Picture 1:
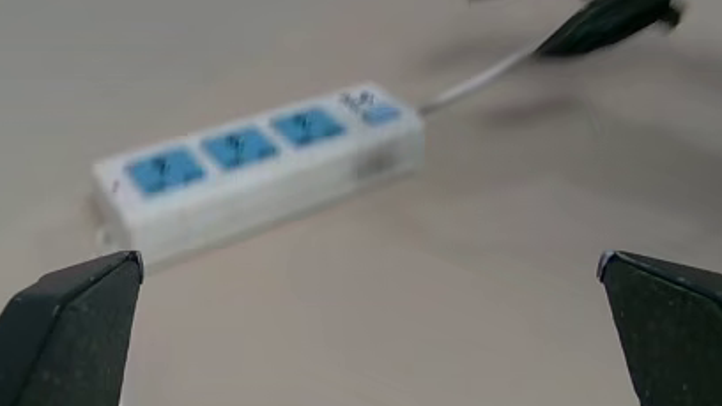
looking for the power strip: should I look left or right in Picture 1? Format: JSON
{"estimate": "left"}

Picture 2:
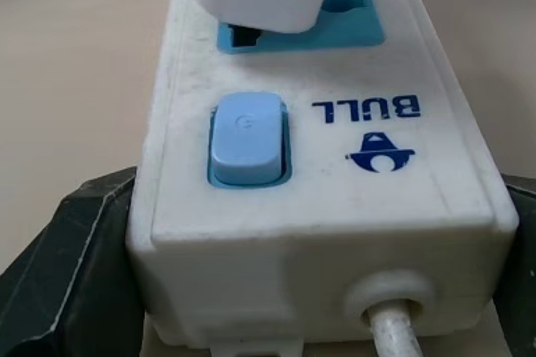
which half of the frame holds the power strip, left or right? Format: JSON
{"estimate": "right"}

